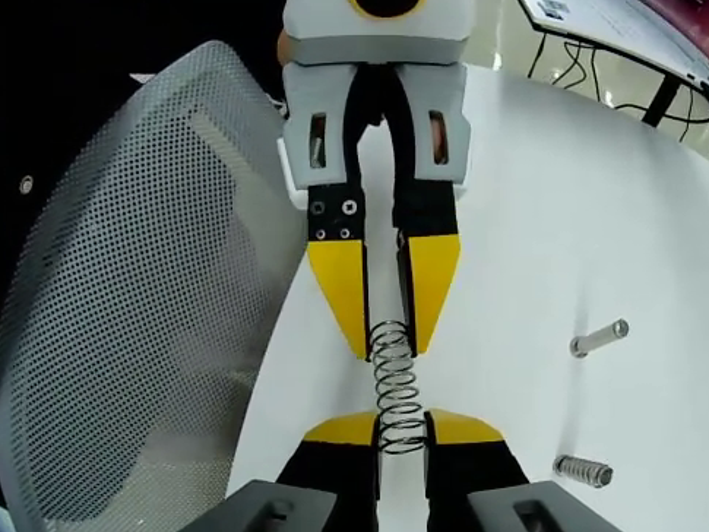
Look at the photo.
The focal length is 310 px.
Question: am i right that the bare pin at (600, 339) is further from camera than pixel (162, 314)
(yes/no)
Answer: No.

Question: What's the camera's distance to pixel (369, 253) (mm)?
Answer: 243 millimeters.

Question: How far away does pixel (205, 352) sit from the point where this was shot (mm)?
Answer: 219 millimeters.

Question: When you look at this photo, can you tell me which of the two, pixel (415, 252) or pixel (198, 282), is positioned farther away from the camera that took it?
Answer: Pixel (198, 282).

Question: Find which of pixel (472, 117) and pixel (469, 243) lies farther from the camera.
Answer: Pixel (472, 117).

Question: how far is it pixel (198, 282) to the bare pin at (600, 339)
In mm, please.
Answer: 284 millimeters.

